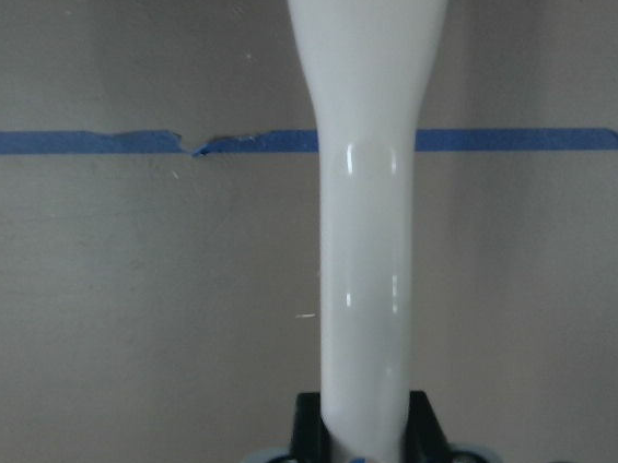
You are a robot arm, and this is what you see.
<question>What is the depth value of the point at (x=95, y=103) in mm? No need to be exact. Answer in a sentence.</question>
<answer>Its depth is about 214 mm.</answer>
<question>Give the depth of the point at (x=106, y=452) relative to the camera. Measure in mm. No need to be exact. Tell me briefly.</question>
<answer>Maybe 295 mm.</answer>
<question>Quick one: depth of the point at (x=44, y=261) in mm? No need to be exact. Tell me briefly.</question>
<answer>Roughly 244 mm from the viewpoint.</answer>
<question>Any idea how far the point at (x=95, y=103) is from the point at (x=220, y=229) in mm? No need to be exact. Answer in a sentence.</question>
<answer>I'd say 75 mm.</answer>
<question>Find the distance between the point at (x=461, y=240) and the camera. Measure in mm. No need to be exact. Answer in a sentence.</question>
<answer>That's 239 mm.</answer>
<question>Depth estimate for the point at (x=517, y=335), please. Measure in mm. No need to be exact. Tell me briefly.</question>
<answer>Roughly 261 mm.</answer>
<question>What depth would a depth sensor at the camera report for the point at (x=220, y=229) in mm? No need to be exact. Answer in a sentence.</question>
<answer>It's about 237 mm away.</answer>
